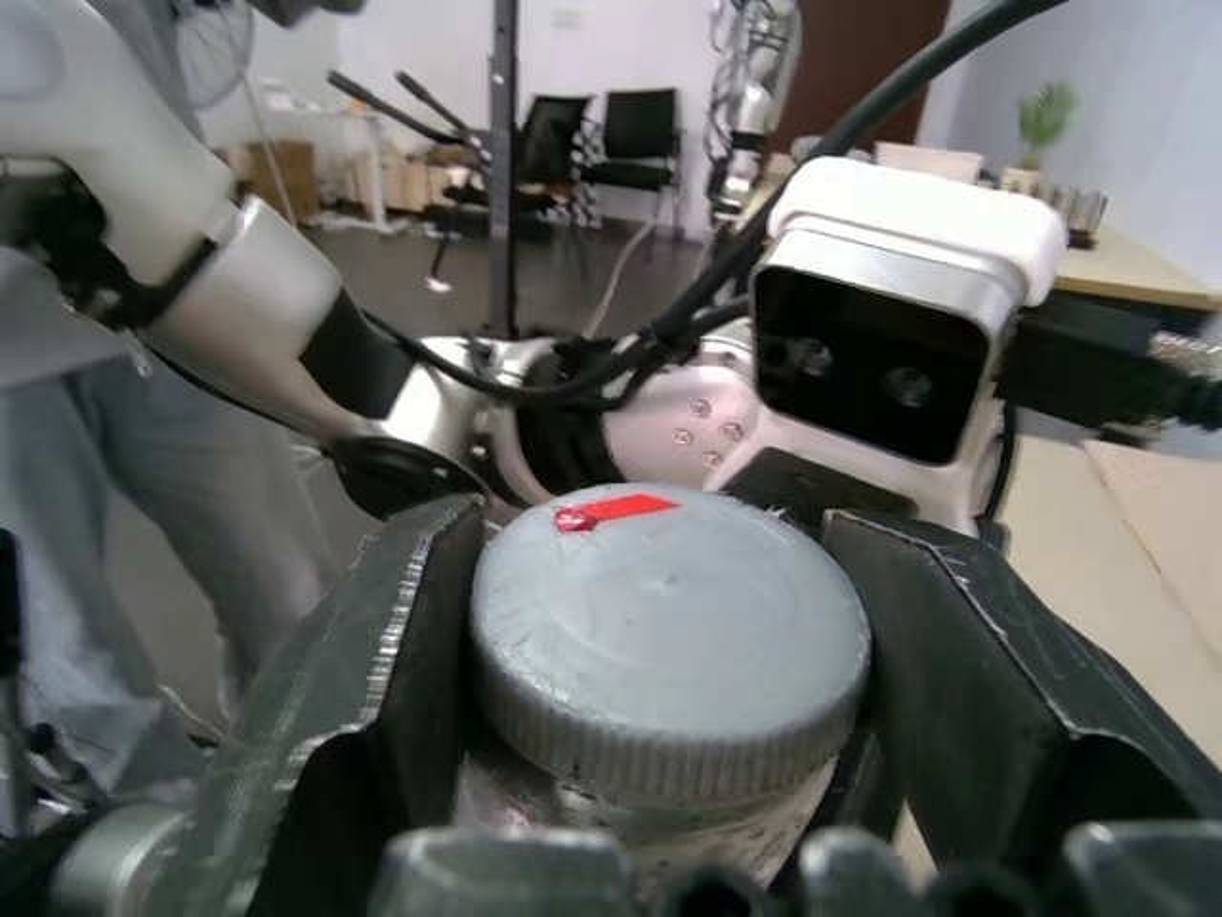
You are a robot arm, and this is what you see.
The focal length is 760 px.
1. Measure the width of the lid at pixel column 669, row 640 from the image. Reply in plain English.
Maybe 4.1 centimetres.
